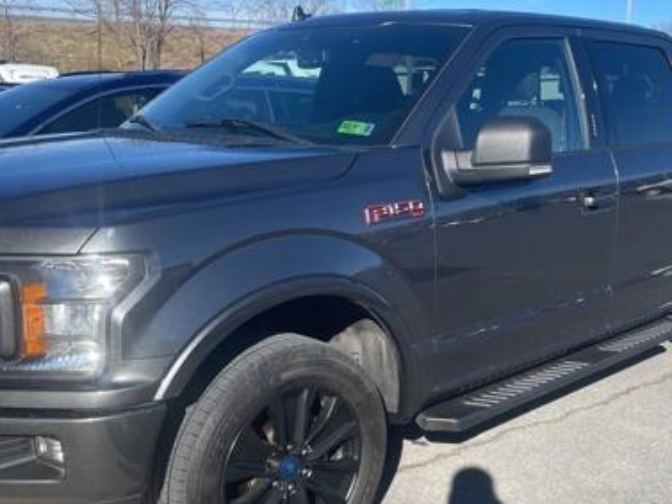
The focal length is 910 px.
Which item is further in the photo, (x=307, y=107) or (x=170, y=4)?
(x=170, y=4)

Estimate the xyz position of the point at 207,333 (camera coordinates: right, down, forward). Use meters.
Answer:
(-0.37, 0.24, 2.67)

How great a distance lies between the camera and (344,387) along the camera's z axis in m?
3.11

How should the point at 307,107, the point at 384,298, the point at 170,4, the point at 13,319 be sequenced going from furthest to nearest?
1. the point at 170,4
2. the point at 307,107
3. the point at 384,298
4. the point at 13,319

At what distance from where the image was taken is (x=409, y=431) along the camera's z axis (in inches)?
173

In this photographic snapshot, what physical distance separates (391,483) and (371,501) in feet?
1.90

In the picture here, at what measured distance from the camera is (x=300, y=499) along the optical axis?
121 inches

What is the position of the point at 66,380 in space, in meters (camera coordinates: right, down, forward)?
(-0.73, 0.35, 2.54)

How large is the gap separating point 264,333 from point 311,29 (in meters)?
1.71

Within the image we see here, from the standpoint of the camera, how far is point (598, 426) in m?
4.50

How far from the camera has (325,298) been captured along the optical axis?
10.2 ft

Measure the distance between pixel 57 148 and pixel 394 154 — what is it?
1.20 meters

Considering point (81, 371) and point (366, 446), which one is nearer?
point (81, 371)

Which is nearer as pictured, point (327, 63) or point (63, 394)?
point (63, 394)

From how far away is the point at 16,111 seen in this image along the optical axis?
658 centimetres

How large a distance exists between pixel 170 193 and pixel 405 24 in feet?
5.47

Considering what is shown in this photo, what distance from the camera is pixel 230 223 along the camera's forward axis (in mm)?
2779

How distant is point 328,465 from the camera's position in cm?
315

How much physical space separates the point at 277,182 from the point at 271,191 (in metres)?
0.05

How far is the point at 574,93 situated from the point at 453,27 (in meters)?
0.75

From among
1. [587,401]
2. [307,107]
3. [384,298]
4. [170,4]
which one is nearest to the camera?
[384,298]

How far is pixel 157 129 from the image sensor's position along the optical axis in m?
3.92

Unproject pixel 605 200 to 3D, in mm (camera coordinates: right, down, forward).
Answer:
(1232, -240, 4096)
